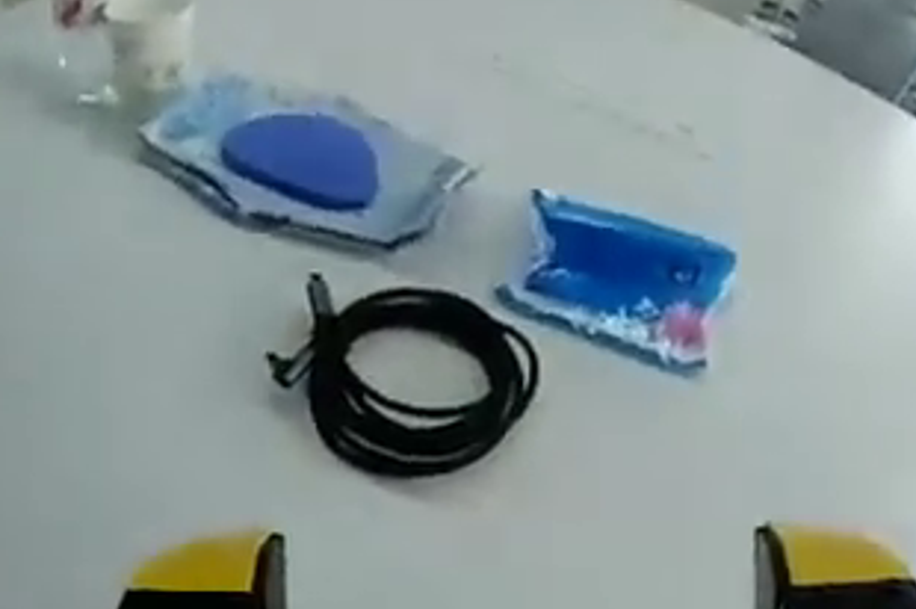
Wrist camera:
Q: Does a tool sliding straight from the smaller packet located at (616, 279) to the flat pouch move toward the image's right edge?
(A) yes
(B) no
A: B
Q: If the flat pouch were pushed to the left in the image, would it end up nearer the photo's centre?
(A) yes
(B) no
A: B
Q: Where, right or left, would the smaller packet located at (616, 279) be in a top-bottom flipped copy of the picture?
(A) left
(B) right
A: B
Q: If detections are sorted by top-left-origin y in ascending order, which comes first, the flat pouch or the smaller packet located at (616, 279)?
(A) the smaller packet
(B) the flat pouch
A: B
